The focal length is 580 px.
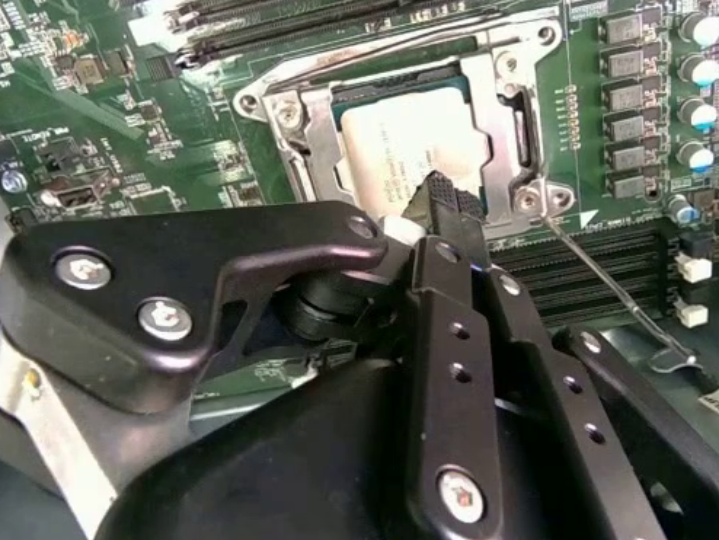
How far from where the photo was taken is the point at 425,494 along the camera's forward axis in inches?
2.40

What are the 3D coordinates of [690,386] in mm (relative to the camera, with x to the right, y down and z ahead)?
(118, 41, 198)

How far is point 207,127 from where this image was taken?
0.621ft

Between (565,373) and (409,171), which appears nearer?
(565,373)

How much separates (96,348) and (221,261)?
0.93 inches

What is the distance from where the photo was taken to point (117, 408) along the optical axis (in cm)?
7.2

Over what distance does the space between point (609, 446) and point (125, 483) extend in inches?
2.46

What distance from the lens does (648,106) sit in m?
0.18

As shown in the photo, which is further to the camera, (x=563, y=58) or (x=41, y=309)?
(x=563, y=58)

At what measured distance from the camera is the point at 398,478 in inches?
2.55

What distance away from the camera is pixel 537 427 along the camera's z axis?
8.5 centimetres

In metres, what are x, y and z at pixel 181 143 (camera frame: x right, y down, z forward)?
(-0.058, -0.042, 0.193)

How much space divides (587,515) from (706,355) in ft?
0.56

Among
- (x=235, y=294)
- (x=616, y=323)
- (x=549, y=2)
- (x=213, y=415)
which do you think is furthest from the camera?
(x=213, y=415)

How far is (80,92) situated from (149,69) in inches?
0.97

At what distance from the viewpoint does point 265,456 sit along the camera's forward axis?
0.216 ft

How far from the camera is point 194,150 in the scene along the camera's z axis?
194mm

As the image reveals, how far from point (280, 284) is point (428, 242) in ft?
0.12

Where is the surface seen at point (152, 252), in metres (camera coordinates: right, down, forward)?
(-0.029, -0.003, 0.083)

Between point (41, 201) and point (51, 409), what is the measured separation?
16.1 centimetres

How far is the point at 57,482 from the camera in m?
0.07

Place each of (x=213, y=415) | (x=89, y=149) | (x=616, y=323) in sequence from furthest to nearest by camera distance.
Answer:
(x=213, y=415) > (x=616, y=323) > (x=89, y=149)

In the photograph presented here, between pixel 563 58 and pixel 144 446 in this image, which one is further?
pixel 563 58
